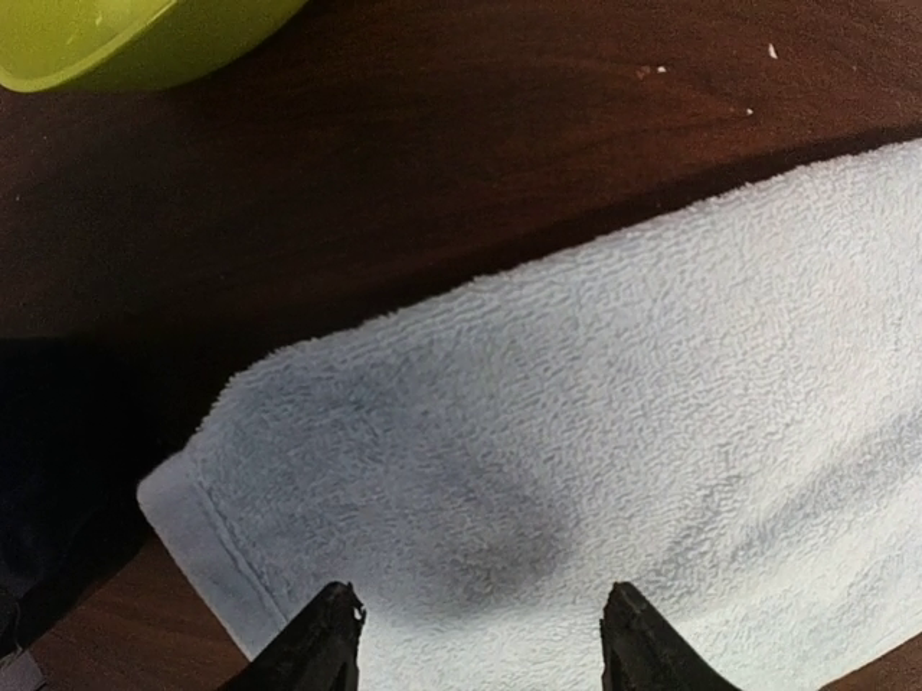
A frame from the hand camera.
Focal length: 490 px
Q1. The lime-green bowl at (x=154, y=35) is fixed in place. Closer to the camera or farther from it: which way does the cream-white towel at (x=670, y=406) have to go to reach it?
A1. closer

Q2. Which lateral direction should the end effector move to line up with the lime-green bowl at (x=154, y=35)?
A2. left

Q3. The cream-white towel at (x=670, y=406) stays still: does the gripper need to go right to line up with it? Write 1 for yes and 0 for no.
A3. 1

